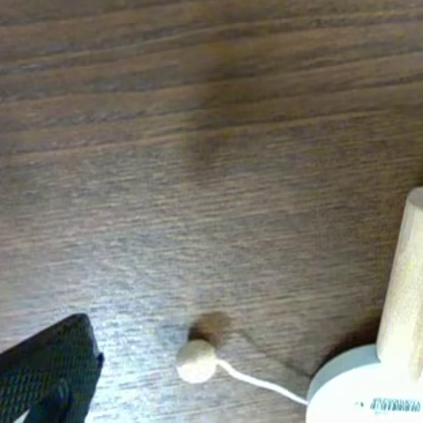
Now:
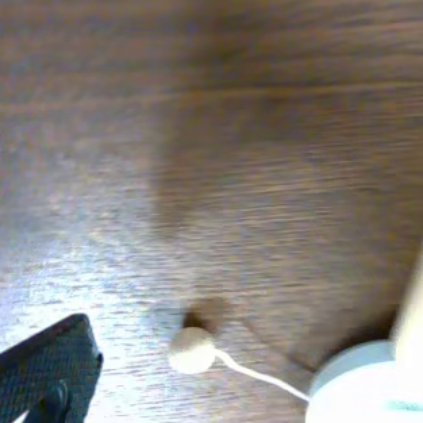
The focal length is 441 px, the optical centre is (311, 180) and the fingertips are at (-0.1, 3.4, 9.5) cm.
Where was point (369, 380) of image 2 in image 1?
[360, 382]
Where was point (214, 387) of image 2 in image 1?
[221, 396]
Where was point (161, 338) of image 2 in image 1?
[170, 352]
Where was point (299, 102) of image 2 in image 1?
[271, 135]
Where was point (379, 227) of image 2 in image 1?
[354, 240]
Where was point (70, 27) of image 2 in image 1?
[78, 86]
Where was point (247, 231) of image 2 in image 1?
[238, 251]
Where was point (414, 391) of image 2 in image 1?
[401, 391]
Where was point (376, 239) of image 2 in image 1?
[352, 251]
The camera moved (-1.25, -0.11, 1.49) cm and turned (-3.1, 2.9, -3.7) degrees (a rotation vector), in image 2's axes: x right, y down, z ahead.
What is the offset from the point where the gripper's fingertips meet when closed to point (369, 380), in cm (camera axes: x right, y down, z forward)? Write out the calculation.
Same point in image 1: (360, 382)
Lens distortion: small
Corrected for the turn = (360, 382) rotated by (3.1, -2.9, 3.7) degrees = (325, 355)
Disparity in x = 325 - 369 = -44 px
Pixels from centre = 325 - 311 = 14 px
Depth = (focal length × move right - pixels from centre × move ahead) / disparity = (441 × (-1.25) - 14 × 1.49) / (-44) = (-551.25 - 20.86) / (-44) = -572.11 / (-44) = 13.0 cm
Right of the camera = (x - centre x) × depth / focal length = (369 - 311) × 13.0 / 441 = 1.7 cm
Down from the camera = (y - centre y) × depth / focal length = (380 - 180) × 13.0 / 441 = 5.9 cm
From the fingertips = (right, down, depth) - fingertips = (1.7, 5.9, 13.0) - (-0.1, 3.4, 9.5) = (1.8, 2.5, 3.5) cm
Would the fingertips close on that exact spot? no
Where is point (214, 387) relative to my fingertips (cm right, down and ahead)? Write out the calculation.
Same point in image 1: (221, 396)
Lens distortion: small
Corrected for the turn = (221, 396) rotated by (3.1, -2.9, 3.7) degrees = (187, 363)
Disparity in x = 187 - 214 = -27 px
Pixels from centre = 187 - 311 = -124 px
Depth = (focal length × move right - pixels from centre × move ahead) / disparity = (441 × (-1.25) - (-124) × 1.49) / (-27) = (-551.25 - (-184.76)) / (-27) = -366.49 / (-27) = 13.6 cm
Right of the camera = (x - centre x) × depth / focal length = (214 - 311) × 13.6 / 441 = -3.0 cm
Down from the camera = (y - centre y) × depth / focal length = (387 - 180) × 13.6 / 441 = 6.4 cm
From the fingertips = (right, down, depth) - fingertips = (-3.0, 6.4, 13.6) - (-0.1, 3.4, 9.5) = (-2.9, 3.0, 4.1) cm
Would the fingertips close on that exact spot? no
